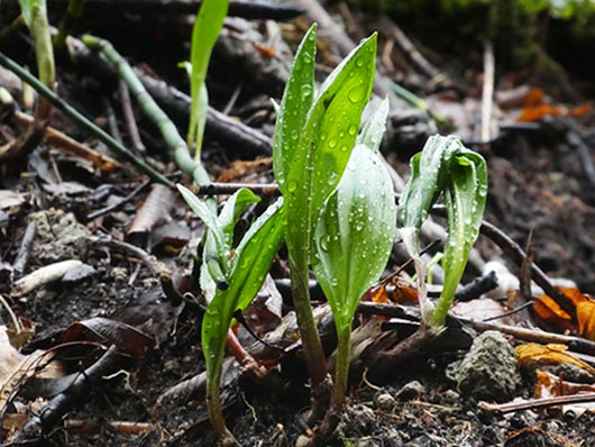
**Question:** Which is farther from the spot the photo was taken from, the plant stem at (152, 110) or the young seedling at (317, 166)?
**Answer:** plant stem

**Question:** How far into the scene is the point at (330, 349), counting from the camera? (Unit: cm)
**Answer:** 35.9

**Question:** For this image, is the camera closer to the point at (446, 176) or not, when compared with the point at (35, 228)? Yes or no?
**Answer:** yes

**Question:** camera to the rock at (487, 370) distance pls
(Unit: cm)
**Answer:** 35.1

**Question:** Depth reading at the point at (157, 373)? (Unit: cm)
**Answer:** 38.1

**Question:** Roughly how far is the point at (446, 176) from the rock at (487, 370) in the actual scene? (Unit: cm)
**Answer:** 6.2

